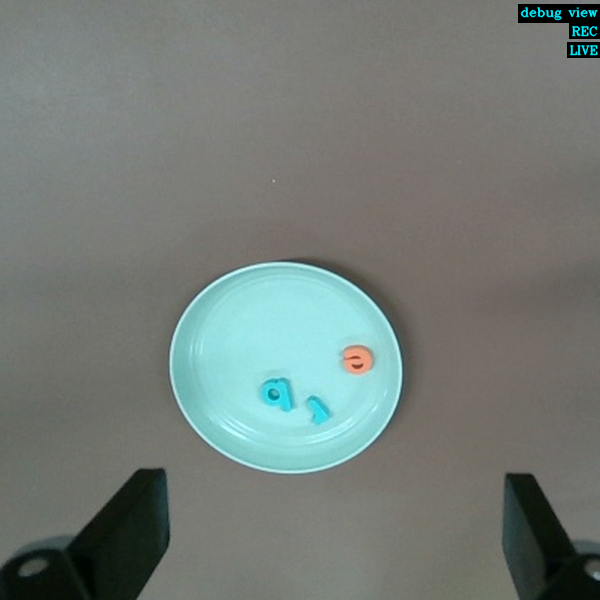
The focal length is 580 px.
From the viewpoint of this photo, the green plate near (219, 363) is 51 cm away.
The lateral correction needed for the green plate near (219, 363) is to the left.
